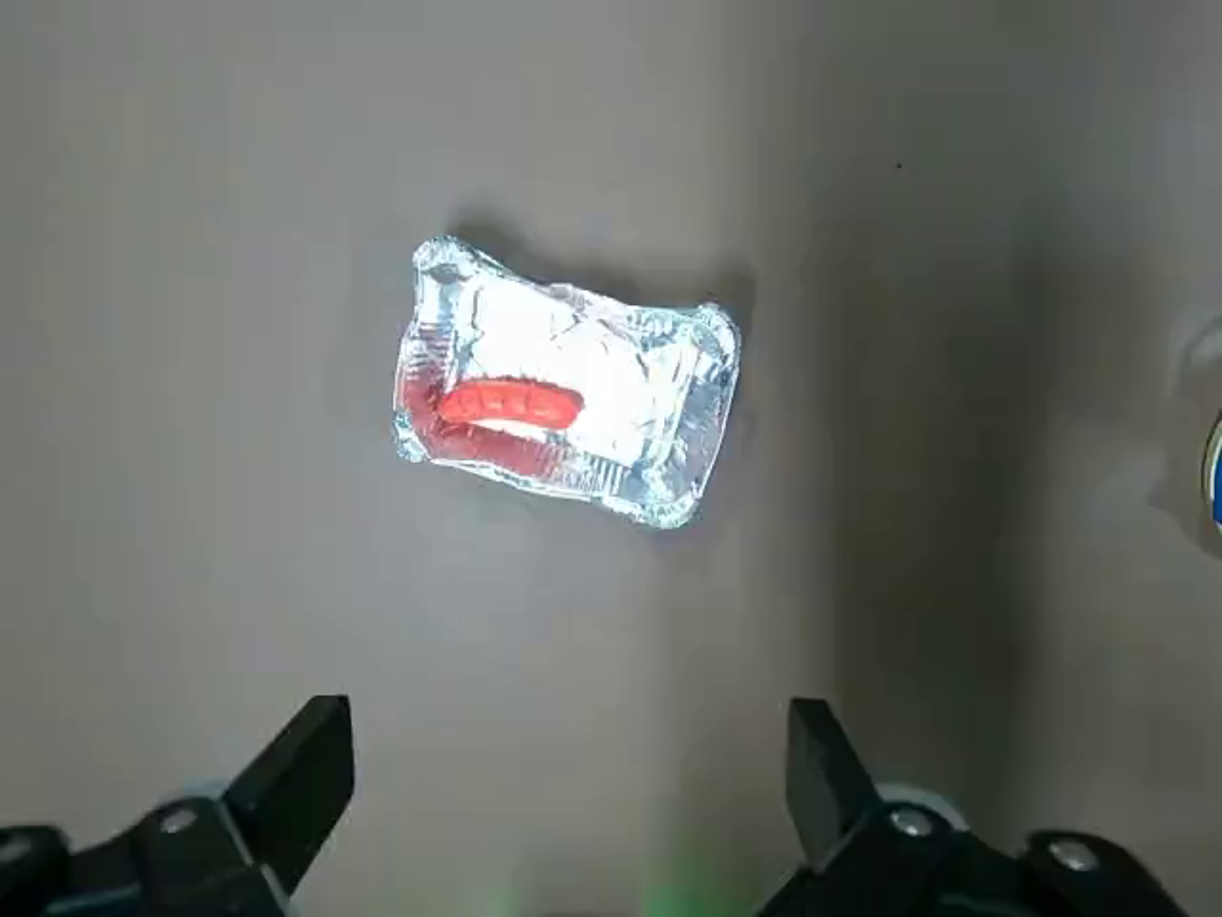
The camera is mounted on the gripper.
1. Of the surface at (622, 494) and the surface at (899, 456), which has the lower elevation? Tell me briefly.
It's the surface at (899, 456).
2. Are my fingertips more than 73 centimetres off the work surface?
No.
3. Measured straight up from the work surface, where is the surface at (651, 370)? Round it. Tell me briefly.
It's 2 centimetres up.
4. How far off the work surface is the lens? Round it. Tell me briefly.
It's 54 centimetres up.
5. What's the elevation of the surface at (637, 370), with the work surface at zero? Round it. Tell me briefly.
Its height is 2 centimetres.
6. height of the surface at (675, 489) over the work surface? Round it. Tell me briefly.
It's 4 centimetres up.
